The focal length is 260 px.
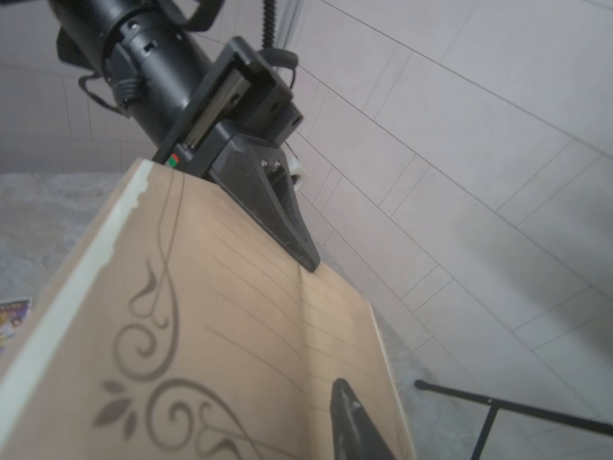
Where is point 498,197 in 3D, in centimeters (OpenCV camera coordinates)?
(33.1, -5.0, 48.0)

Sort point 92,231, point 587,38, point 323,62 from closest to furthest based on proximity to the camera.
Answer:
1. point 92,231
2. point 587,38
3. point 323,62

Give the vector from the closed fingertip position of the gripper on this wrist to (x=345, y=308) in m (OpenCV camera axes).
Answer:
(0.032, -0.006, 0.080)

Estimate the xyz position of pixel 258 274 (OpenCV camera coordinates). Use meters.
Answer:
(-0.023, 0.020, 0.120)

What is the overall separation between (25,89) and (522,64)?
2.846 ft

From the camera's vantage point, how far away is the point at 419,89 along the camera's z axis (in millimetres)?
541

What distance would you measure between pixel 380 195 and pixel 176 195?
0.57 m

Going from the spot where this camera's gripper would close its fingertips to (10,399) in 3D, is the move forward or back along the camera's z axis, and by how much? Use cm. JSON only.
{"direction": "back", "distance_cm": 5.2}

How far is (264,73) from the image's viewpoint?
0.470 ft

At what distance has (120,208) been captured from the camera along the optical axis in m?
0.08

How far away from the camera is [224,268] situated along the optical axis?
0.338ft

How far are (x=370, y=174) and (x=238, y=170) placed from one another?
1.754 feet

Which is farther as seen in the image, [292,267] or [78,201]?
[78,201]

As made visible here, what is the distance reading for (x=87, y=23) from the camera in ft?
0.46

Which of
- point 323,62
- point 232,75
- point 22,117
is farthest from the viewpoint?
point 323,62

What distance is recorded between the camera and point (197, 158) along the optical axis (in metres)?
0.14

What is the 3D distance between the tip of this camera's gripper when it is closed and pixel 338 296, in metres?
0.09

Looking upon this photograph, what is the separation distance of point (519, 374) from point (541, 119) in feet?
1.34

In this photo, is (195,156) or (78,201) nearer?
(195,156)

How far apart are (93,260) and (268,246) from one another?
86 millimetres

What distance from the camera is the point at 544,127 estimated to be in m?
0.43

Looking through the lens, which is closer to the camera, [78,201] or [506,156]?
[506,156]

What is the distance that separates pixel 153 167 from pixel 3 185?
62.3 cm

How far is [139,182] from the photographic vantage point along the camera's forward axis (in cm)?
9.5

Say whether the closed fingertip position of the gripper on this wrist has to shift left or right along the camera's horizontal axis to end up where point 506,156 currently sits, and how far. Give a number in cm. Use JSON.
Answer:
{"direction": "right", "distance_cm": 34.0}

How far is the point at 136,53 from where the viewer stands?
141 mm

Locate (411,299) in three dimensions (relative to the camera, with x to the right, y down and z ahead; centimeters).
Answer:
(23.7, 15.0, 60.6)
